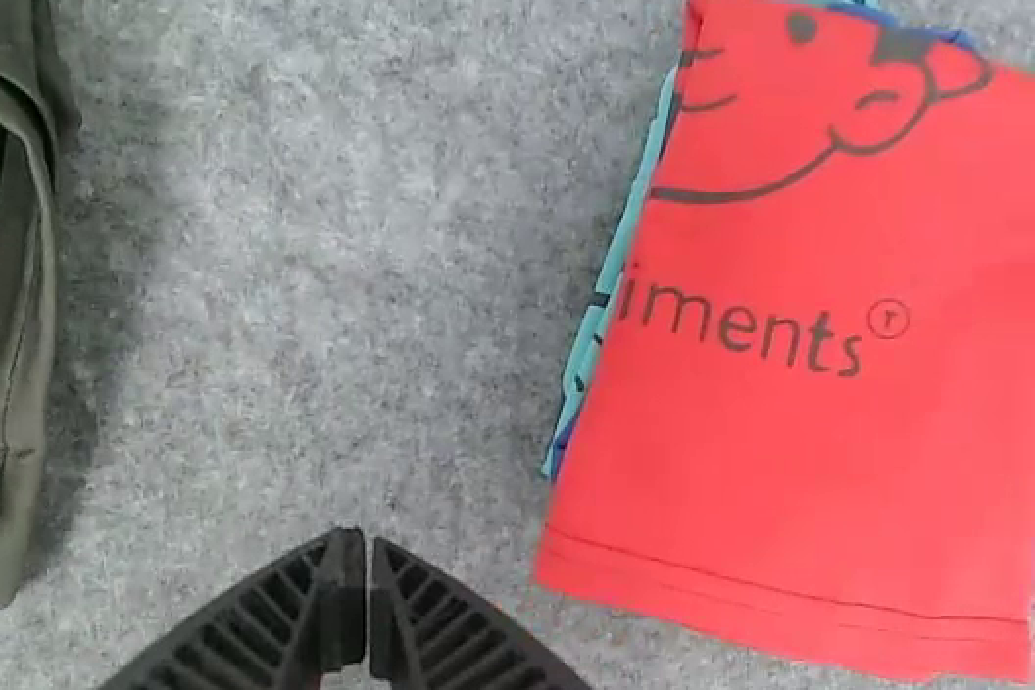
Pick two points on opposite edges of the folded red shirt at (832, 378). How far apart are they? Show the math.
Physical span ≈ 17.4 cm
Endpoints: (767, 652), (917, 29)
Span in pixels = √((917 - 767)² + (652 - 29)²) = 641 px
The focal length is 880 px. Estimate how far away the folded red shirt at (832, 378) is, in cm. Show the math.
Depth = focal length · physical span / span in pixels = 880 · 17.4 / 641 = 23.9 cm
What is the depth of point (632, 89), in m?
0.29
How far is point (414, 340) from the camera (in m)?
0.28
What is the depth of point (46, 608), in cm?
26.9
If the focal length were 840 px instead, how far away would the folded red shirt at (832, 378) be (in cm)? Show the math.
Depth = focal length · physical span / span in pixels = 840 · 17.4 / 641 = 22.8 cm
